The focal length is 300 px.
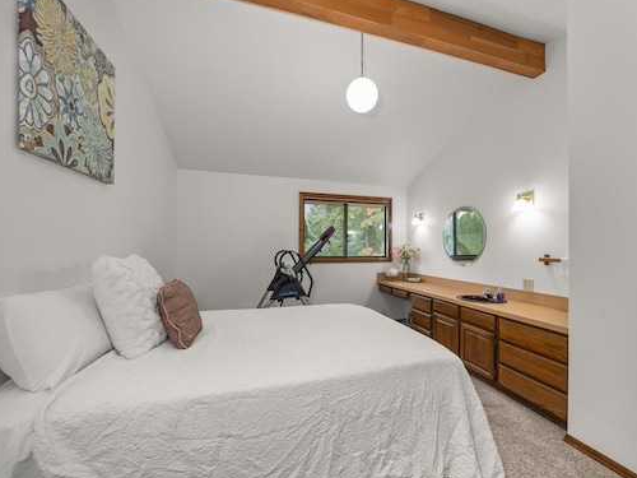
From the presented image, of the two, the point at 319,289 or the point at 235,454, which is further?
the point at 319,289

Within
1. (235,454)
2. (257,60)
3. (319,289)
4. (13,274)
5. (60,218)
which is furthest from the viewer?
(319,289)

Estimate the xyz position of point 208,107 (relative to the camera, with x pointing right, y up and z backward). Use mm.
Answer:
(-1130, 1371, -3301)

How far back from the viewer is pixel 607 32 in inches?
66.0

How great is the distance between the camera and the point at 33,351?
1.18m

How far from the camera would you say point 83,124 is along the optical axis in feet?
5.96

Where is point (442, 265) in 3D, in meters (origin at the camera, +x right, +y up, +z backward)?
(1.71, -0.37, -4.00)

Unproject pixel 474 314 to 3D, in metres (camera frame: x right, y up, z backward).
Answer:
(1.47, -0.70, -2.71)

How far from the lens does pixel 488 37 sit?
2376 mm

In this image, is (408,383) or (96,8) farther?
(96,8)

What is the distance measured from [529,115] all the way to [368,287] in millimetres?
2968

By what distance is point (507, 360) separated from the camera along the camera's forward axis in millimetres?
2340

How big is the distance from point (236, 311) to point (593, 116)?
2.77 meters

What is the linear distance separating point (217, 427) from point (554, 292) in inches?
112

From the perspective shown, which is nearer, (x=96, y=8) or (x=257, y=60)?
(x=96, y=8)

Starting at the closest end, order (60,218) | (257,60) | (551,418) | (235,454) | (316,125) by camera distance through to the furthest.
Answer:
(235,454)
(60,218)
(551,418)
(257,60)
(316,125)

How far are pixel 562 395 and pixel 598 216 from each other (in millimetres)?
1221

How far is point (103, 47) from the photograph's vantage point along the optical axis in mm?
2182

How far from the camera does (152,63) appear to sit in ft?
9.29

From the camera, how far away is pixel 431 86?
10.4 ft

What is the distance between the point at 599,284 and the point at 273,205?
3.62 meters

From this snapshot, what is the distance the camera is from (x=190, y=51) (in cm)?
276

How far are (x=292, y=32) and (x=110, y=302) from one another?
248cm
